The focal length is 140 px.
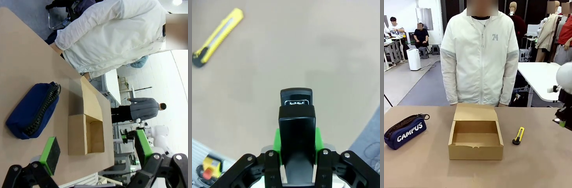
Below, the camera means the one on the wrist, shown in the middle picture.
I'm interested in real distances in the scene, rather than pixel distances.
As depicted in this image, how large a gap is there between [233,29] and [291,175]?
0.806 ft

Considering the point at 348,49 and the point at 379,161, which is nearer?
the point at 348,49

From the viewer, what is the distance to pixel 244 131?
309 mm

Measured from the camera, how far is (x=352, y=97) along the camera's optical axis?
0.857 ft

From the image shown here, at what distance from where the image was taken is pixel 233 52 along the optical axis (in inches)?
9.65

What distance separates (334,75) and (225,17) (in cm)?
23.1

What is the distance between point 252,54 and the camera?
0.244 meters

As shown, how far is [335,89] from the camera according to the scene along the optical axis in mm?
258

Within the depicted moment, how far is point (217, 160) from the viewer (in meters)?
0.537

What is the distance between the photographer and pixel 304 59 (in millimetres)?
242

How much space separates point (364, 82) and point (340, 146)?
0.161 meters

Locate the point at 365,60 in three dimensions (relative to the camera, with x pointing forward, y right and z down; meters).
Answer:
(0.232, 0.148, -0.065)

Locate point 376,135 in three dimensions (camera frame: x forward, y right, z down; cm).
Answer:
(127.7, 98.1, 45.0)

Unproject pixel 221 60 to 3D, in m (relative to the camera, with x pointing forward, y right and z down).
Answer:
(0.252, -0.127, -0.064)

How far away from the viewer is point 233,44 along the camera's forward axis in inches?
9.44

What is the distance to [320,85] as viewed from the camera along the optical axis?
0.258 m

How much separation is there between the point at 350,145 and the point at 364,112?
0.311 feet

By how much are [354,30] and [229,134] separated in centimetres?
34.9

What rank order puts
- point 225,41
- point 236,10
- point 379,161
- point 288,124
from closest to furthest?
point 288,124
point 236,10
point 225,41
point 379,161

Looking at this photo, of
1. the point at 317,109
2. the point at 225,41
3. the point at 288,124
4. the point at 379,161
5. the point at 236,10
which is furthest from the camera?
the point at 379,161

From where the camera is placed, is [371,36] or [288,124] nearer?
[288,124]

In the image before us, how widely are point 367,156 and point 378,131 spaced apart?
381 mm

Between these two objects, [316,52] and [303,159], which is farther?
[316,52]
